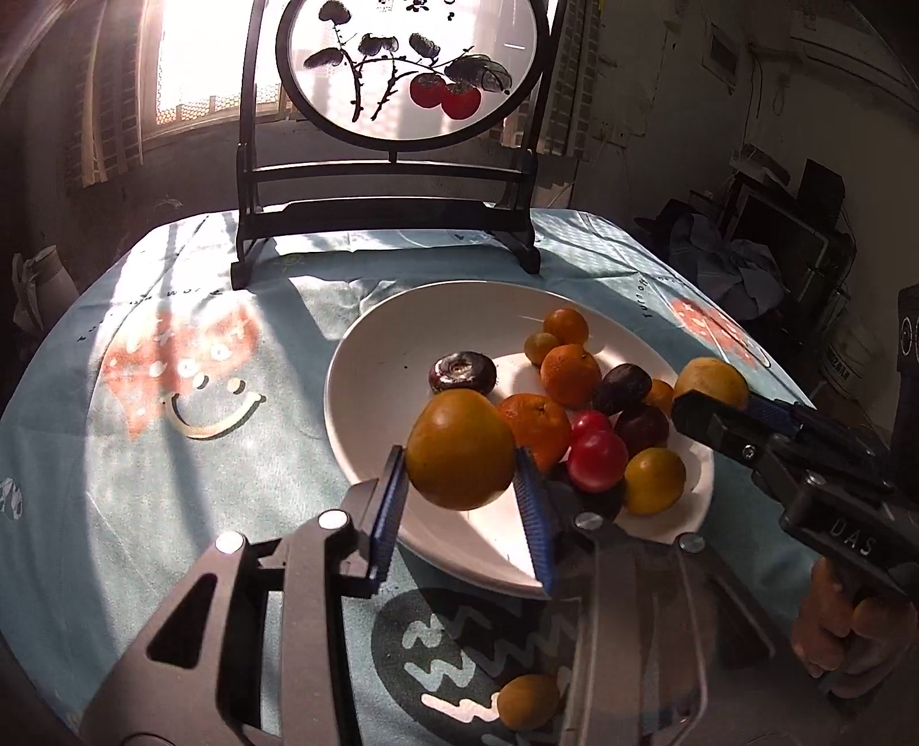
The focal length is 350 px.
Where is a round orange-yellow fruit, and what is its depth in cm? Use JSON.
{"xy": [460, 442], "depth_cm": 10.8}
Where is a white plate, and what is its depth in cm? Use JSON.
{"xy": [391, 339], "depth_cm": 24.9}
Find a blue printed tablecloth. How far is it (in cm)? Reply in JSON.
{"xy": [173, 459], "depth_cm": 15.6}
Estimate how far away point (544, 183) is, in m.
1.034
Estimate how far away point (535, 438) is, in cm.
17.4
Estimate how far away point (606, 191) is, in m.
1.091
